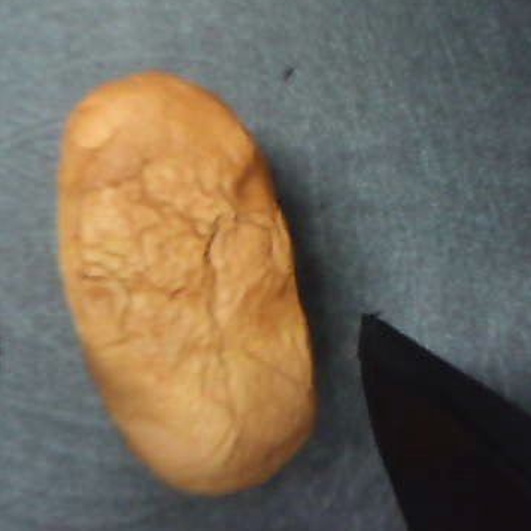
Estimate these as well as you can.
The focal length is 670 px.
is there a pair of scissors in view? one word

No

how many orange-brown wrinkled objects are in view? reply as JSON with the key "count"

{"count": 1}

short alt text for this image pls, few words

Wrinkled orange-brown oblong item on grey surface

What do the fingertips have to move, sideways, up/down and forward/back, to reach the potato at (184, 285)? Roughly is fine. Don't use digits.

Right zero millimetres, then up three millimetres, then forward sixteen millimetres.

